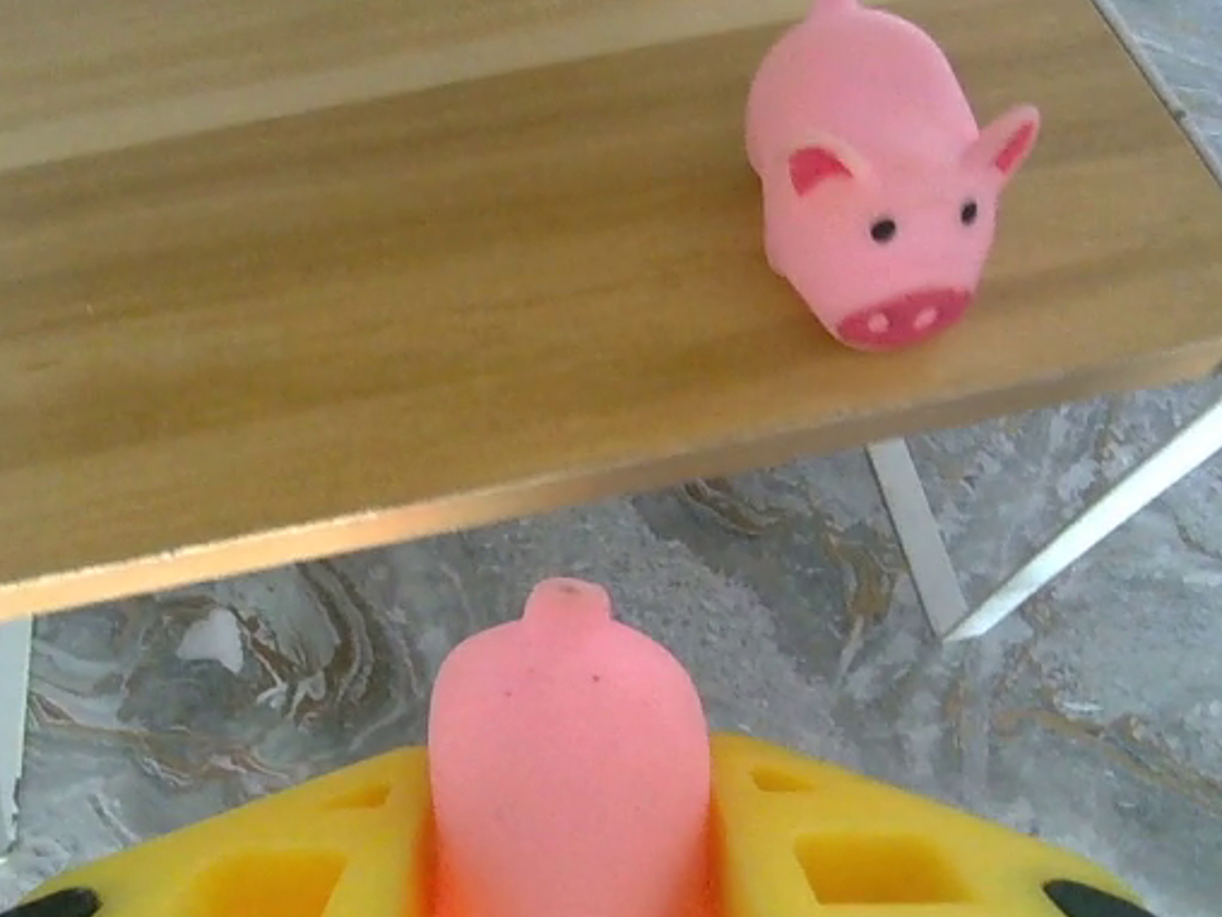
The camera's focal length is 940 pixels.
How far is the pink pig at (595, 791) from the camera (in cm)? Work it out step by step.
Physical size ≈ 2.3 cm
Endpoints: (431, 791), (710, 791)
Size in pixels = 710 - 431 = 279 px
Distance from the camera = focal length × physical size / size in pixels = 940 × 2.3 / 279 = 7.7 cm
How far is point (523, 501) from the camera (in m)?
0.132
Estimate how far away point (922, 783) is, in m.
0.255
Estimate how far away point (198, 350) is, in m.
0.142
